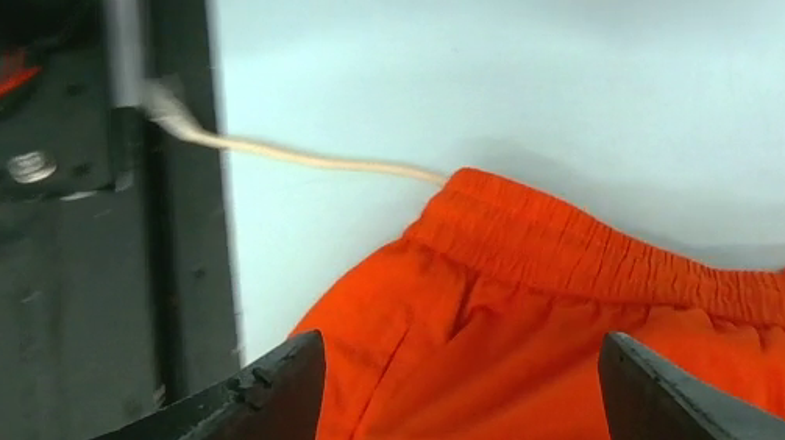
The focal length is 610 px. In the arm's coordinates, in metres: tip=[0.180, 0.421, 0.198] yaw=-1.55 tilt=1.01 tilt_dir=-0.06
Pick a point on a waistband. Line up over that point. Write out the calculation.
Waistband: pixel (646, 272)
Spot straight below the gripper: (428, 344)
Error right in the image ≈ 0.100 m
Error up in the image ≈ 0.032 m
Image right, in the arm's axes = (cos(yaw), sin(yaw)) = (cos(-1.55), sin(-1.55)) = (0.021, -1.000)
Image up, in the arm's axes = (-sin(yaw), cos(yaw)) = (1.000, 0.021)
Move = error right × image right + error up × image up = 0.100 × (0.021, -1.000) + 0.032 × (1.000, 0.021) = (0.034, -0.099) m
Goal = tip + move = (0.180, 0.421) + (0.034, -0.099) = (0.214, 0.322) m
Distance to move = √(0.034² + (-0.099)²) = 0.105 m
Lined up before moving (within 0.02 m)? 0.105 ≥ 0.02, so no
